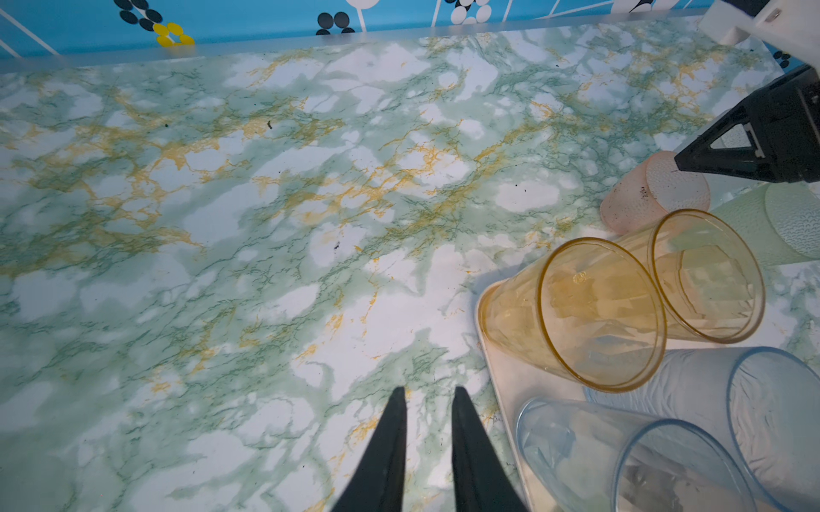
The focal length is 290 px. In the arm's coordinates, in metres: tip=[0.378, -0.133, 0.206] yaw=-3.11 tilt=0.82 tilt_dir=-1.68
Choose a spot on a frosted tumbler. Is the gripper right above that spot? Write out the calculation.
Frosted tumbler: at (747, 393)
Where the gripper would land: (395, 367)
Offset right in the image ≈ 0.257 m
Offset up in the image ≈ -0.017 m
Image right, in the arm's axes = (cos(yaw), sin(yaw)) = (cos(-3.11), sin(-3.11)) = (-1.000, -0.032)
Image up, in the arm's axes = (-sin(yaw), cos(yaw)) = (0.032, -1.000)
Move = offset right × image right + offset up × image up = 0.257 × (-1.000, -0.032) + (-0.017) × (0.032, -1.000) = (-0.258, 0.009) m
Target = tip + move = (0.378, -0.133) + (-0.258, 0.009) = (0.120, -0.124) m
Distance to move = √((-0.258)² + 0.009²) = 0.258 m
Lined up (within 0.02 m)? 0.258 ≥ 0.02, so no
